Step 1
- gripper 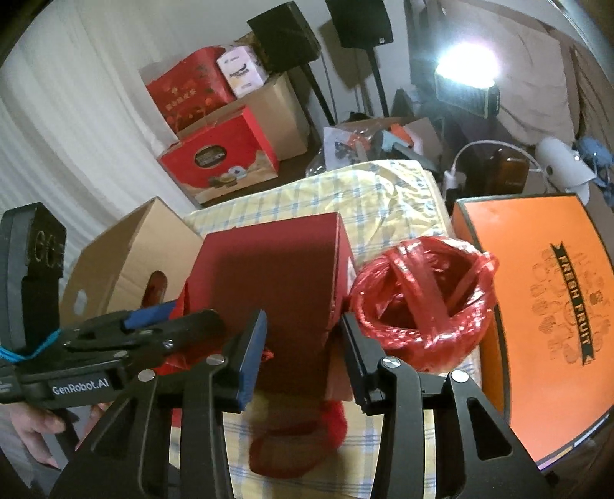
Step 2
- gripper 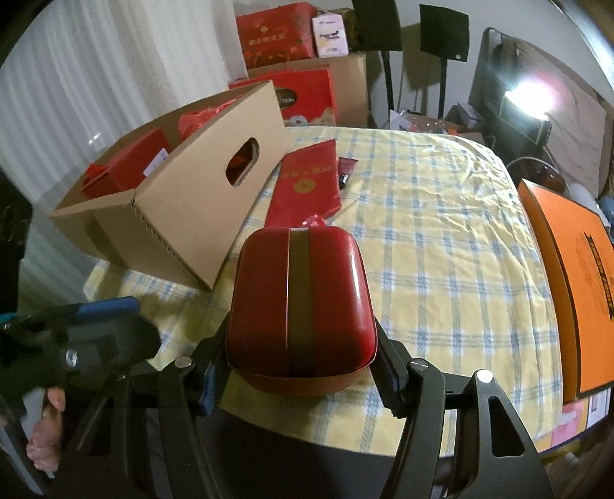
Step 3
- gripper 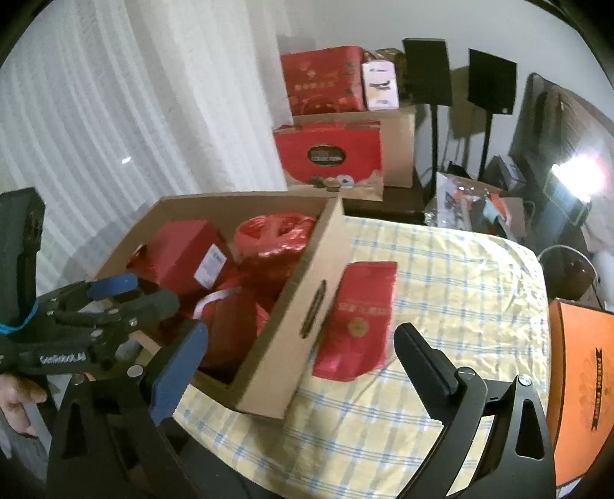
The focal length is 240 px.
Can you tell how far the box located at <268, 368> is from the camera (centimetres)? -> 16.6 cm
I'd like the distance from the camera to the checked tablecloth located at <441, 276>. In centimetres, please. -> 28.6 cm
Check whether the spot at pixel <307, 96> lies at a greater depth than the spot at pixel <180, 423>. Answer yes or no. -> yes
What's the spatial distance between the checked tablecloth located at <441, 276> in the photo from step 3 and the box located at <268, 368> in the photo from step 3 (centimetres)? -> 25.7 cm
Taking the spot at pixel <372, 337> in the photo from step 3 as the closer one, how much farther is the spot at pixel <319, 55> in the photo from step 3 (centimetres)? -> 23.3 cm
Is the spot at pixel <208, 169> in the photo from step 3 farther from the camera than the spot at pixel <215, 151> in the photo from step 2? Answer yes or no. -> yes
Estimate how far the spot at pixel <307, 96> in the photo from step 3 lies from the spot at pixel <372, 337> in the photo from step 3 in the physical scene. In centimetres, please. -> 65.5 cm
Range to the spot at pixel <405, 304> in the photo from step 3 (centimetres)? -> 27.4 cm
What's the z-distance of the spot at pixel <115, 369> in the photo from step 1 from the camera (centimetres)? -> 6.4 cm
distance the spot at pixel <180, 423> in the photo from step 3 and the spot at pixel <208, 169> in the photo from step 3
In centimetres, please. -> 46.3 cm
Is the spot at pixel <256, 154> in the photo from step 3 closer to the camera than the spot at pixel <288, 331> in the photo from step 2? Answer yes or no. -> no
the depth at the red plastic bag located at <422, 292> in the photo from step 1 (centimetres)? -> 12.0 cm
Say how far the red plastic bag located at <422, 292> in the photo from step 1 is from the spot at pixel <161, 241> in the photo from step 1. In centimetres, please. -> 29.1 cm
